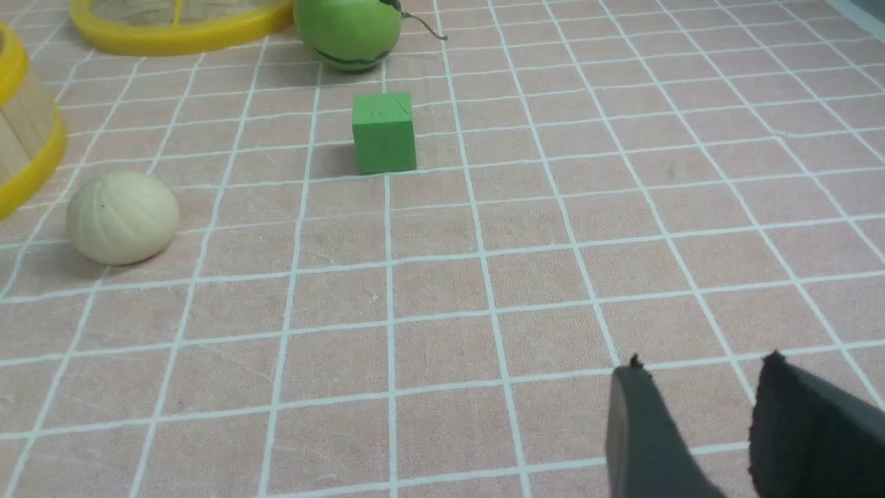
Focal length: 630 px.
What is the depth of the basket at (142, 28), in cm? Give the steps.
Physical size ≈ 17.2 cm
Edges: (77, 28), (285, 28)
Size in the image = 285 − 77 = 208 px
Depth = focal length × physical size / size in the image = 630 × 17.2 / 208 = 52.1 cm
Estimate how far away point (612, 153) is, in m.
0.39
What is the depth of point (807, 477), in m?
0.09
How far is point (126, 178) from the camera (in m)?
0.32
